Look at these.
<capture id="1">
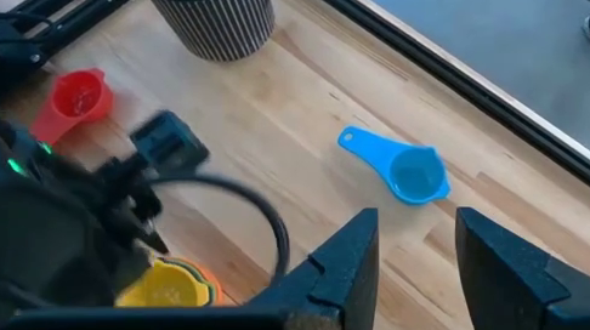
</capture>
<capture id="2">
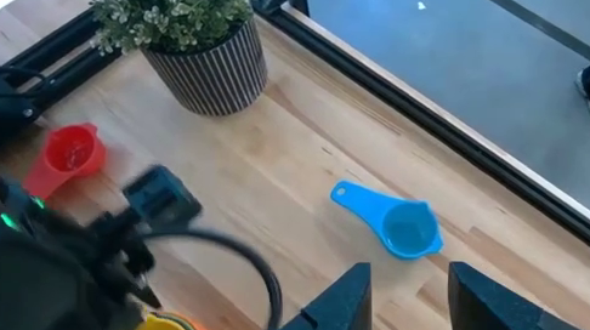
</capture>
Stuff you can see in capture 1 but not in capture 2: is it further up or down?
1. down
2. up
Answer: 1
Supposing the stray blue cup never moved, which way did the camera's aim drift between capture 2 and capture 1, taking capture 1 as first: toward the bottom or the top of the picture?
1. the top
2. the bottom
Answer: 1
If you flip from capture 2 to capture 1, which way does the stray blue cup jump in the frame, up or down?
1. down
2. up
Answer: 2
